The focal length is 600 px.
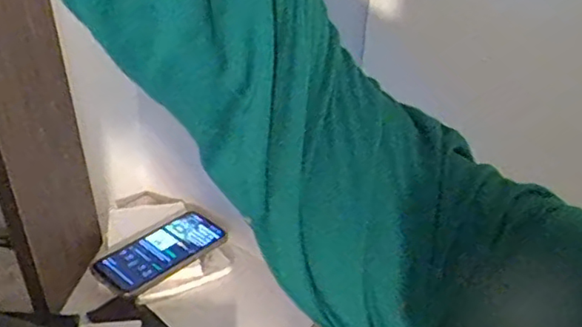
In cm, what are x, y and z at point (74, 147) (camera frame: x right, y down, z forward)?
(-27.0, -2.0, 74.3)

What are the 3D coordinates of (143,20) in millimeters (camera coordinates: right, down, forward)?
(-57, -55, 229)

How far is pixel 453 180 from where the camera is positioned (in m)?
0.266

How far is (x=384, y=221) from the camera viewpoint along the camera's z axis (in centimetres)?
26.2

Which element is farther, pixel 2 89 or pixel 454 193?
pixel 2 89

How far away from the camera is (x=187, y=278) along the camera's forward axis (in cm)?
74.3

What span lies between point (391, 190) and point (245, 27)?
0.095 meters

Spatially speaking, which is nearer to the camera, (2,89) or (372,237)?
(372,237)

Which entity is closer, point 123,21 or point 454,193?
point 123,21

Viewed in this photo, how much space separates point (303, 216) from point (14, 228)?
482mm

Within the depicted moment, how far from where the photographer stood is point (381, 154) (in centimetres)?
27.1

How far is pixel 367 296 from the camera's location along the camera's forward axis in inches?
10.48

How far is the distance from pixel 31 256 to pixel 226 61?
1.677ft

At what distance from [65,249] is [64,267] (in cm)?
2.2

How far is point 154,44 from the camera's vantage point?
0.785ft

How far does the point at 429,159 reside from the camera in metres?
0.270

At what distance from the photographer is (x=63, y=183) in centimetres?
72.6

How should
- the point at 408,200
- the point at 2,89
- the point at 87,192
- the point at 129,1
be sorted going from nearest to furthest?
the point at 129,1, the point at 408,200, the point at 2,89, the point at 87,192

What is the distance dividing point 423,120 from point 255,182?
0.089 m

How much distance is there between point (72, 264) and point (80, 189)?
9.6 centimetres

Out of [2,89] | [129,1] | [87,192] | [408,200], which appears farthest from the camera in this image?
[87,192]

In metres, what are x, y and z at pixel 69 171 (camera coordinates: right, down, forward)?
(-0.273, 0.010, 0.736)

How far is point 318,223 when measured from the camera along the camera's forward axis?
0.883ft
